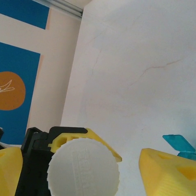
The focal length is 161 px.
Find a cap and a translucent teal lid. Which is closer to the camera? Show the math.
Cap: pixel (83, 167), depth: about 8.9 cm
Translucent teal lid: pixel (179, 145), depth: about 22.4 cm
Depths: 8.9 < 22.4
Closer: cap
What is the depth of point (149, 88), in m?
0.330
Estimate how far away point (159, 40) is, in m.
0.328
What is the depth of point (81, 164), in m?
0.090
